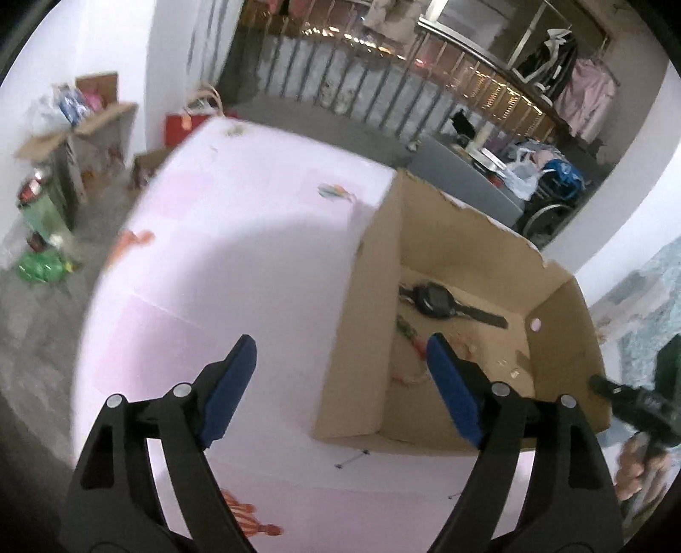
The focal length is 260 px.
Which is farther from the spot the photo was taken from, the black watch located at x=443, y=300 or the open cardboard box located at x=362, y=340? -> The black watch.
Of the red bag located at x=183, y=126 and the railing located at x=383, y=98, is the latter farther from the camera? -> Yes.
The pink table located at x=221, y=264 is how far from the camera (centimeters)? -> 23.4 centimeters.
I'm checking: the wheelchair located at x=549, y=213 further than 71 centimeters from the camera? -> Yes.
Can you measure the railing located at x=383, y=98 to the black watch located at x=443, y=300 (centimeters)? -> 205.8 centimeters.
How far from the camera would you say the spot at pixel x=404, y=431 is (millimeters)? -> 190 millimeters.
